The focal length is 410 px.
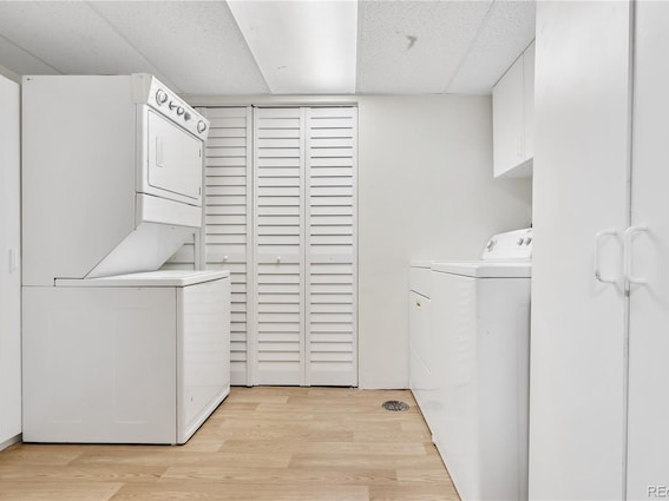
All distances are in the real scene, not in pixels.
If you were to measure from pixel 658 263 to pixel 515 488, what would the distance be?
3.46 feet

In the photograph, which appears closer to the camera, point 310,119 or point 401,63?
point 401,63

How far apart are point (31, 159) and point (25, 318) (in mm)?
831

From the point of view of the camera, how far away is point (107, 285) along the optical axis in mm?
2178

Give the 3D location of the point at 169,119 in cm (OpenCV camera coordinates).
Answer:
(-95, -75, 240)

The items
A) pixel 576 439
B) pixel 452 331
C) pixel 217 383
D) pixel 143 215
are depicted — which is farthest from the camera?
pixel 217 383

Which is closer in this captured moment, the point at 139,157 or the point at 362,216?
the point at 139,157

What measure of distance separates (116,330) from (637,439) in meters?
2.22

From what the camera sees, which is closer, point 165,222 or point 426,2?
point 426,2

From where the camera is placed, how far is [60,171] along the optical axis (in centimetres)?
219

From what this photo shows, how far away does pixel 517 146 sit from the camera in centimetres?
248

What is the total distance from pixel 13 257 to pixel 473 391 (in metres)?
2.29

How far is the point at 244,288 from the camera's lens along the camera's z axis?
124 inches

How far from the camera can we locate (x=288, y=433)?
2.30 metres

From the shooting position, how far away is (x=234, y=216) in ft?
10.4

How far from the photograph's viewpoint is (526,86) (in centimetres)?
231

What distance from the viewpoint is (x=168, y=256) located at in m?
2.95

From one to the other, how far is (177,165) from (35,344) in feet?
3.99

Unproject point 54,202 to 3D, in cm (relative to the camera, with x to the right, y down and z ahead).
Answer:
(-146, -25, 219)

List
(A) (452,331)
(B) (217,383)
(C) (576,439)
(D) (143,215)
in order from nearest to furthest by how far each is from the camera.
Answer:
1. (C) (576,439)
2. (A) (452,331)
3. (D) (143,215)
4. (B) (217,383)

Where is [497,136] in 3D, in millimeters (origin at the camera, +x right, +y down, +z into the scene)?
(1143, -802, 2854)

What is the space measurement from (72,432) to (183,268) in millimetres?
1302

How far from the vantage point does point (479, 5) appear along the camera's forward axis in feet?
6.28
